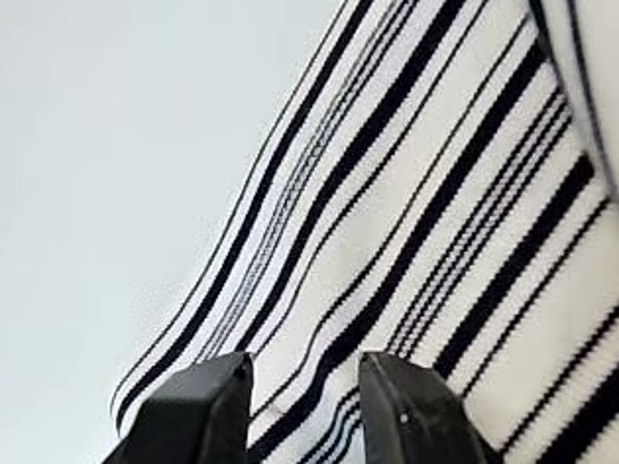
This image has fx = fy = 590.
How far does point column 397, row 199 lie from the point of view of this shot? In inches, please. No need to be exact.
5

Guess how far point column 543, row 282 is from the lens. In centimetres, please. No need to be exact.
9

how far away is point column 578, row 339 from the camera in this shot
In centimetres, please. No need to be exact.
8

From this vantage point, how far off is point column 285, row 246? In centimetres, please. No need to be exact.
13

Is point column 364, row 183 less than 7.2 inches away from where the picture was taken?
yes

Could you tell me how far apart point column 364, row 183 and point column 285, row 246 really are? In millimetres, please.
23

